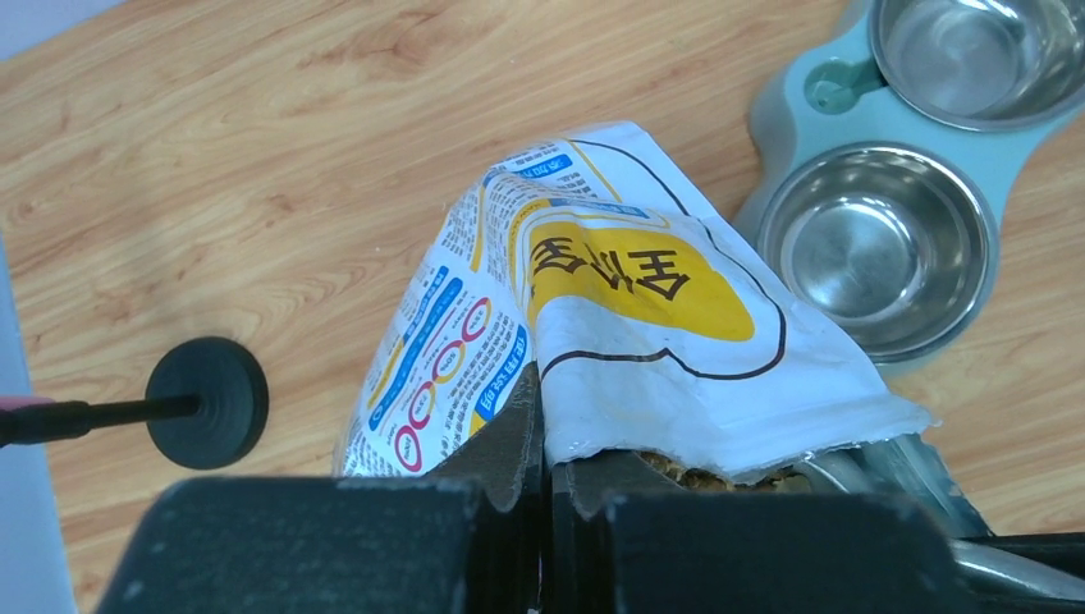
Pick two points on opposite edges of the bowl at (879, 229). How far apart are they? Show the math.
True span ≈ 13.0 cm
Opposite edges: (800, 168), (974, 316)
Apparent span = √((974 − 800)² + (316 − 168)²) = 228 px
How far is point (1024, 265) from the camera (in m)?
0.357
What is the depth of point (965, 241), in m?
0.325
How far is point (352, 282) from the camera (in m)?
0.446
